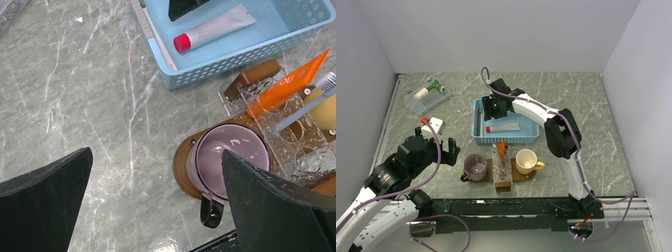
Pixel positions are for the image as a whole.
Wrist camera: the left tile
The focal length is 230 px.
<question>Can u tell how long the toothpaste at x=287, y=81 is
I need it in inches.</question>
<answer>4.4 in.</answer>
